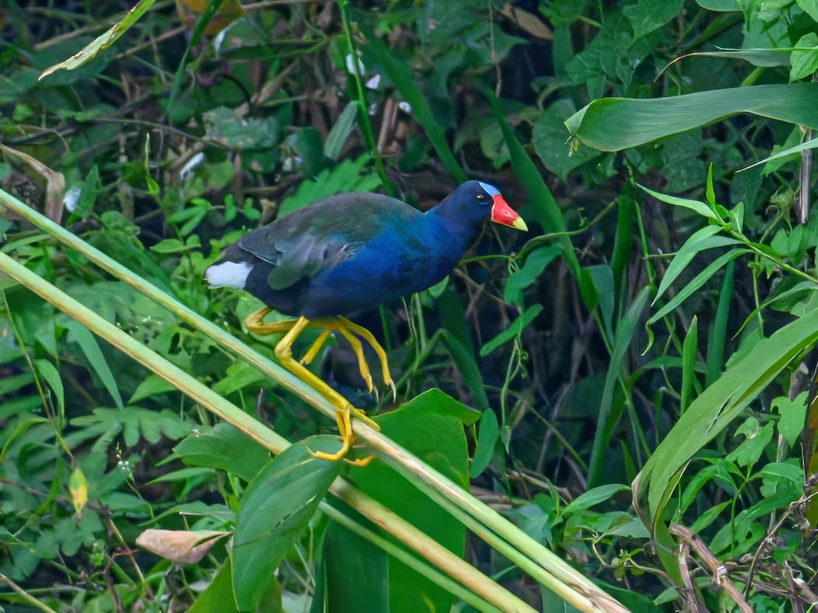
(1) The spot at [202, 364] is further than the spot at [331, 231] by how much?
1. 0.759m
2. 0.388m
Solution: 2
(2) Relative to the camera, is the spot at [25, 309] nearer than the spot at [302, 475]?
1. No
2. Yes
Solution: 1
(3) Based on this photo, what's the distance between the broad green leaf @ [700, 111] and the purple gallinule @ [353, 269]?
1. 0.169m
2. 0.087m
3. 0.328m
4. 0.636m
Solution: 3
